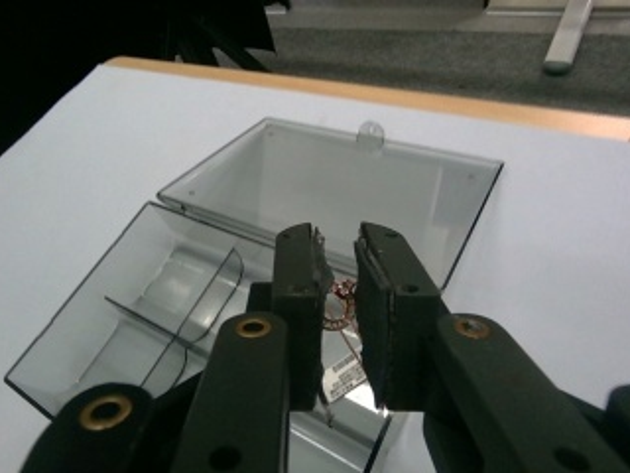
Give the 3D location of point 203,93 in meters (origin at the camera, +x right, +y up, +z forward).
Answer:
(-0.105, 0.134, 0.399)

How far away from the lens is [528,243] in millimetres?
240

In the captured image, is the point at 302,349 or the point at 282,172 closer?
the point at 302,349

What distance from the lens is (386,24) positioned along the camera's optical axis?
4.945ft

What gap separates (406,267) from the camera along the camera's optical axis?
0.086m

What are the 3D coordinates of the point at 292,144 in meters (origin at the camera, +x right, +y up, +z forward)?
(-0.018, 0.070, 0.326)

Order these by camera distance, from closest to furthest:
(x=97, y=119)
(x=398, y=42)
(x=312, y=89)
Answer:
1. (x=312, y=89)
2. (x=97, y=119)
3. (x=398, y=42)

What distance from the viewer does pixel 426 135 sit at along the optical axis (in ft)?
0.991

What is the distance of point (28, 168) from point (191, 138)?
0.558ft

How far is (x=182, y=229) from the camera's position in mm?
268

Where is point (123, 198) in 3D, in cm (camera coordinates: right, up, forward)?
(-15.5, 3.1, 34.1)

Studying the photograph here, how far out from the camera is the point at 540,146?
274 millimetres

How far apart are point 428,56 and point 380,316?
1.445 m

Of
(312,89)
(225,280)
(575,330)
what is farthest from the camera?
(312,89)

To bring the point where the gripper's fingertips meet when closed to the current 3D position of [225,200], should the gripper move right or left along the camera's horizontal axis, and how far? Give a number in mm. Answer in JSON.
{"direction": "left", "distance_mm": 65}

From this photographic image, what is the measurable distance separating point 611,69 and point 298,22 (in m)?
1.057

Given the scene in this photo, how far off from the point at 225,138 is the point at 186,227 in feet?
0.389

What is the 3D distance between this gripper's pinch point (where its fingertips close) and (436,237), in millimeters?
157

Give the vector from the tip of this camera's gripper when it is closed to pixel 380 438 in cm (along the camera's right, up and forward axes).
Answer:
(2.0, -7.0, 5.0)

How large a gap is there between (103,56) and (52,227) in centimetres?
110.7

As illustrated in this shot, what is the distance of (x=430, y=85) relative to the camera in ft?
4.194

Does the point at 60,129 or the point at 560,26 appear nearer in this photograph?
the point at 60,129

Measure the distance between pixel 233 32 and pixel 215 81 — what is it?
106.3 centimetres

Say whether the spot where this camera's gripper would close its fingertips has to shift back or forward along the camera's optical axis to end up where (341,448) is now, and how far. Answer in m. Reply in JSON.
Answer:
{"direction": "forward", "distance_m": 0.088}

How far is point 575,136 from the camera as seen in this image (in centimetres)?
27.3

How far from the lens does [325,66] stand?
145.1cm

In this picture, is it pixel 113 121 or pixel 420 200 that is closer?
pixel 420 200
